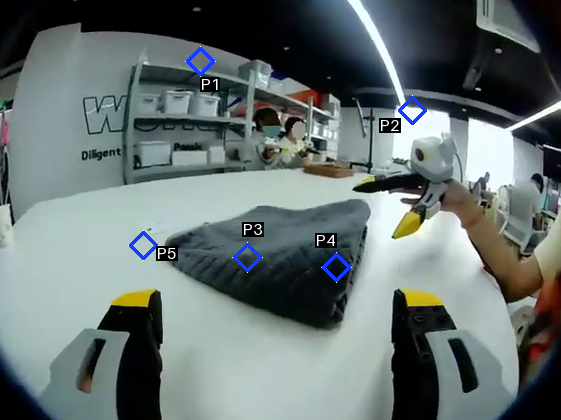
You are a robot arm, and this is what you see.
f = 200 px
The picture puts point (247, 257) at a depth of 7.6 in.
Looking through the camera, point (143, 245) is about 10.3 in away.
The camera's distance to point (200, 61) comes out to 83.6 in.
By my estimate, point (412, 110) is 165.2 in from the camera.
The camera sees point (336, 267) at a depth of 6.1 in.
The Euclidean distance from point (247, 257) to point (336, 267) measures 3.4 in.
